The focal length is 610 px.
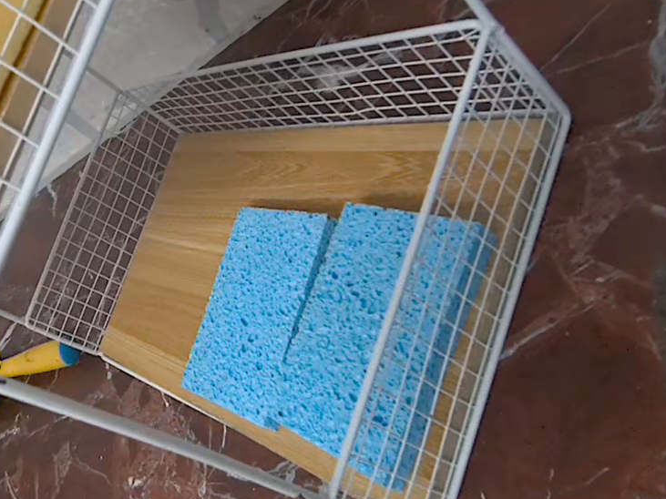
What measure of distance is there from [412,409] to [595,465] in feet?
0.220

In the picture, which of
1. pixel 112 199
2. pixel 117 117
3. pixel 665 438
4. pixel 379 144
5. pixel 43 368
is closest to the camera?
pixel 665 438

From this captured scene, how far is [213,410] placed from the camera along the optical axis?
40.4 centimetres

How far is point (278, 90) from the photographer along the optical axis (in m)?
0.485

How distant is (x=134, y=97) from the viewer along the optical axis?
0.636 meters

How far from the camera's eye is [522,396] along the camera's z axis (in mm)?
321

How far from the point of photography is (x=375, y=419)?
0.319 meters

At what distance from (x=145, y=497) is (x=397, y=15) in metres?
0.353

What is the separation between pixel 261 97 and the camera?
0.493 meters

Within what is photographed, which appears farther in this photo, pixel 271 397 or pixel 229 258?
pixel 229 258

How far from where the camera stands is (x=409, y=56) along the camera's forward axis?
0.427 metres

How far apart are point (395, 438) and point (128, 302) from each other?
0.262 meters

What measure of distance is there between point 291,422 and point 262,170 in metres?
0.176

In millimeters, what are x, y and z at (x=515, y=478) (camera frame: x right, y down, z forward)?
(69, 90, 311)

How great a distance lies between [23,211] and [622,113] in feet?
0.937

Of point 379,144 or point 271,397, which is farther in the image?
point 379,144

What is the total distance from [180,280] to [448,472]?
22.4 cm

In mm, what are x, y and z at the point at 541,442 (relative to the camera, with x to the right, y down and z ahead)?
(79, 75, 311)

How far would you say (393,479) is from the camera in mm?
313

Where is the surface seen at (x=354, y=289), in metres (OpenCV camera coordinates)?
(0.008, 0.019, 0.351)

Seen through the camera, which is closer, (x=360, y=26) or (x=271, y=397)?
(x=271, y=397)

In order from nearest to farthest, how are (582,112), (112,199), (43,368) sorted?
1. (582,112)
2. (43,368)
3. (112,199)

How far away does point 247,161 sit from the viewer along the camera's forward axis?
1.517 ft
